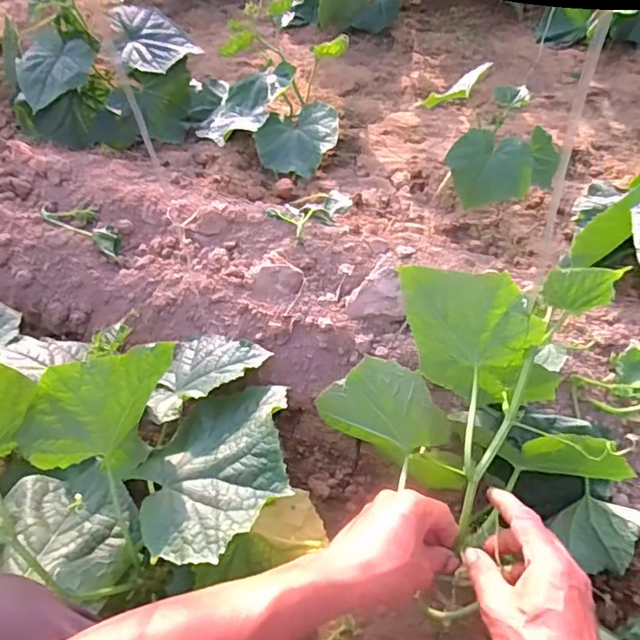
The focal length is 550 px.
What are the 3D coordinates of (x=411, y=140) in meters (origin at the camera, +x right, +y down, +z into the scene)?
(0.195, -0.384, 1.184)

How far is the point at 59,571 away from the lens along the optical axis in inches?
22.99

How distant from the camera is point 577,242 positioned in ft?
2.816

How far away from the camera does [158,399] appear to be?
71.9cm

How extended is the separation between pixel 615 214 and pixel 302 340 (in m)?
0.489

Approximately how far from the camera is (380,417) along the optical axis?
64.3cm

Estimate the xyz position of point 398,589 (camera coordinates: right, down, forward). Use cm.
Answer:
(6.1, 20.8, 42.7)

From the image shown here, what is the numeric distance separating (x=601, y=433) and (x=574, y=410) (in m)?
0.041

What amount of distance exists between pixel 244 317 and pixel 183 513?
0.299m

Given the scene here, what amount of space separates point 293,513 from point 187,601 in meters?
0.403

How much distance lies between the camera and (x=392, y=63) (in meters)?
1.364

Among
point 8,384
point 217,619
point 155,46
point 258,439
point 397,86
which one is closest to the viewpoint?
point 217,619

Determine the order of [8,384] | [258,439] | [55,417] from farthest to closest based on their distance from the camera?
[258,439]
[55,417]
[8,384]

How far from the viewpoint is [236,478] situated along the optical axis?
2.084 feet

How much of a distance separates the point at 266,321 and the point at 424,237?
1.129 ft

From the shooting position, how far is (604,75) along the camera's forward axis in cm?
129.0

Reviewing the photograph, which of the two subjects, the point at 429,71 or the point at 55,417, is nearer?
the point at 55,417

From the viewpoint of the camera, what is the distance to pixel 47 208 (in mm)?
949

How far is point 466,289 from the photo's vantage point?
1.798 ft

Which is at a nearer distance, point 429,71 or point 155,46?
point 155,46

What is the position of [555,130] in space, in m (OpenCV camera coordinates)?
(0.507, -0.408, 1.192)

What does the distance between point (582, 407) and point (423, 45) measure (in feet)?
3.517

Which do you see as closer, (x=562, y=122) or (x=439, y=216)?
(x=439, y=216)
